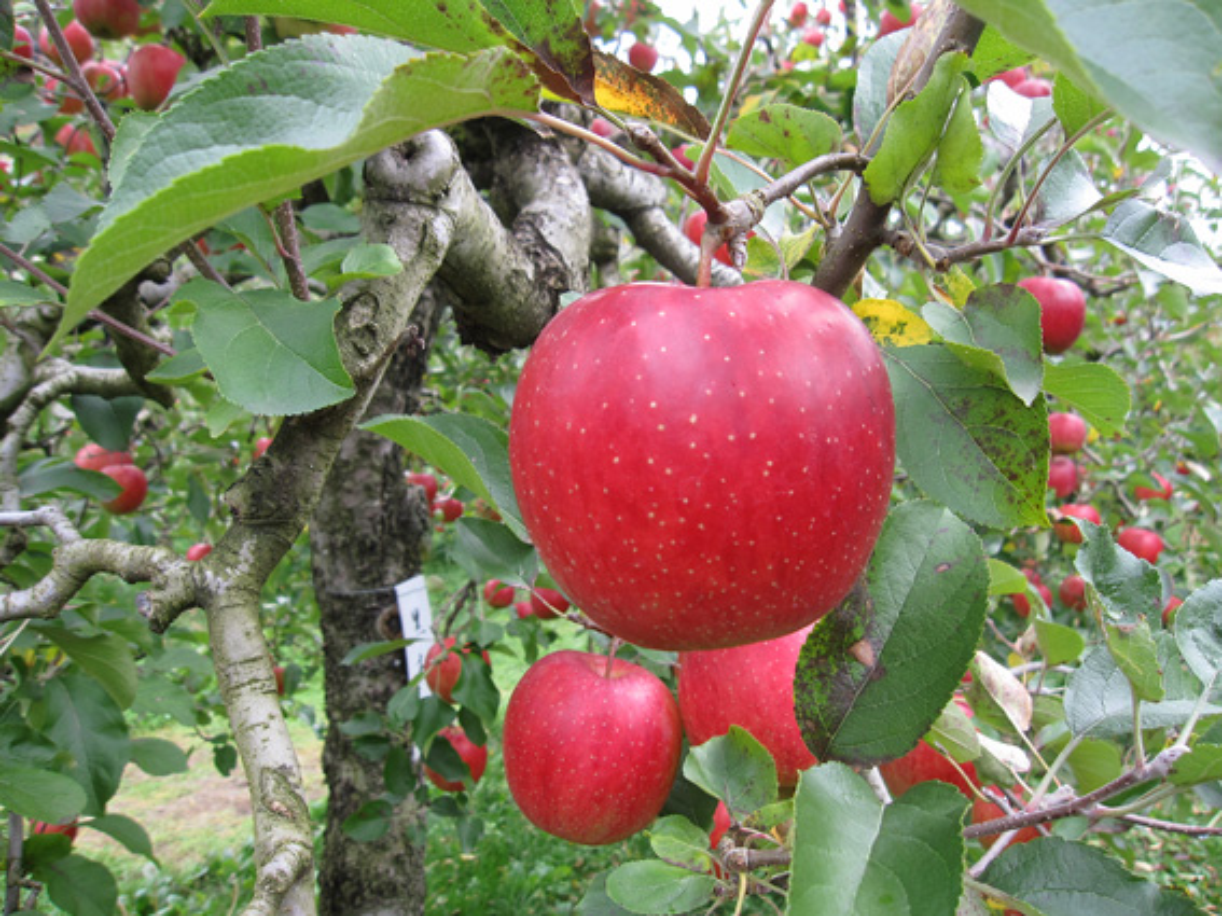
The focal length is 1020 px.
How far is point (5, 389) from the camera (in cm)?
59.1
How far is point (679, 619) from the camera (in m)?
0.258
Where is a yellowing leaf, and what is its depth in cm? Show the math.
Position in the image: (893, 322)
Endpoints: (854, 307), (932, 339)
Size in the image = sqrt((932 - 854)**2 + (339 - 307)**2) = 84 px
Actual size ~ 2.6 cm
Distance = focal length * actual size / size in the image = 1020 * 2.6 / 84 = 31.6 cm
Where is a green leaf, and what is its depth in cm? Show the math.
Position in the image: (281, 139)
Endpoints: (78, 259), (509, 52)
Size in the image = sqrt((509 - 78)**2 + (259 - 52)**2) = 478 px
Actual size ~ 8.9 cm
Distance = focal length * actual size / size in the image = 1020 * 8.9 / 478 = 19.0 cm
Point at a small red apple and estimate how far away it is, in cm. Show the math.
Position in the image: (591, 746)
Endpoints: (576, 651), (604, 843)
Size in the image = sqrt((604 - 576)**2 + (843 - 651)**2) = 194 px
Actual size ~ 8.5 cm
Distance = focal length * actual size / size in the image = 1020 * 8.5 / 194 = 44.7 cm
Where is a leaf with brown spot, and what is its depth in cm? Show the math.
Position in the image: (645, 95)
Endpoints: (595, 70), (707, 130)
Size in the image = sqrt((707 - 595)**2 + (130 - 70)**2) = 127 px
Actual size ~ 3.2 cm
Distance = focal length * actual size / size in the image = 1020 * 3.2 / 127 = 25.7 cm
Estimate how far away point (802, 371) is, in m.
0.245
